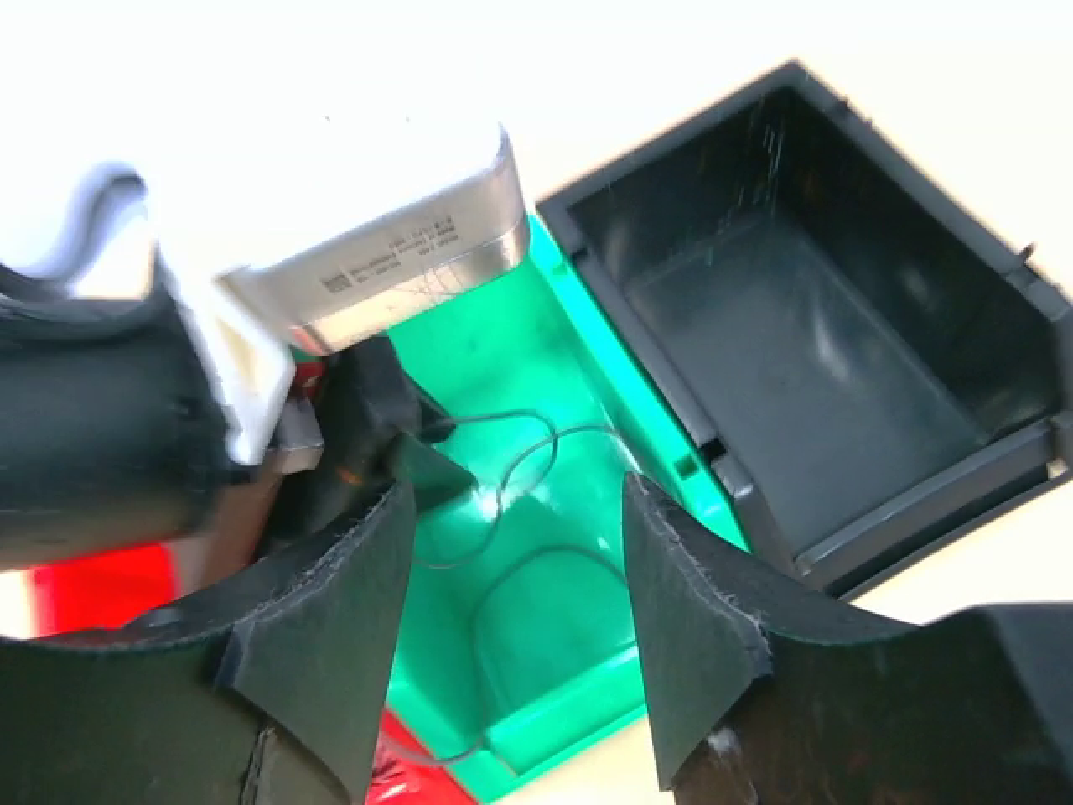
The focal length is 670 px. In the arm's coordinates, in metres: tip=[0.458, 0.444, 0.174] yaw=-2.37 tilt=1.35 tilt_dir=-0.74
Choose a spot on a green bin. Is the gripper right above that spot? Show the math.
Green bin: pixel (562, 629)
Where the gripper would land: (611, 604)
Gap right in the image ≈ -0.021 m
Gap up in the image ≈ -0.009 m
Image right, in the arm's axes = (cos(yaw), sin(yaw)) = (cos(-2.37), sin(-2.37)) = (-0.717, -0.697)
Image up, in the arm's axes = (-sin(yaw), cos(yaw)) = (0.697, -0.717)
Move = gap right × image right + gap up × image up = -0.021 × (-0.717, -0.697) + (-0.009) × (0.697, -0.717) = (0.009, 0.021) m
Goal = tip + move = (0.458, 0.444) + (0.009, 0.021) = (0.467, 0.465) m
Distance to move = √(0.009² + 0.021²) = 0.023 m
Lined up (within 0.02 m)? 0.023 ≥ 0.02, so no
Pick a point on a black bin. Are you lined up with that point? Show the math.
Black bin: pixel (788, 337)
Where the gripper would land: (611, 604)
Gap right in the image ≈ 0.086 m
Gap up in the image ≈ 0.109 m
Image right, in the arm's axes = (cos(yaw), sin(yaw)) = (cos(-2.37), sin(-2.37)) = (-0.717, -0.697)
Image up, in the arm's axes = (-sin(yaw), cos(yaw)) = (0.697, -0.717)
Move = gap right × image right + gap up × image up = 0.086 × (-0.717, -0.697) + 0.109 × (0.697, -0.717) = (0.014, -0.138) m
Goal = tip + move = (0.458, 0.444) + (0.014, -0.138) = (0.472, 0.306) m
Distance to move = √(0.014² + (-0.138)²) = 0.139 m
Lined up (within 0.02 m)? 0.139 ≥ 0.02, so no
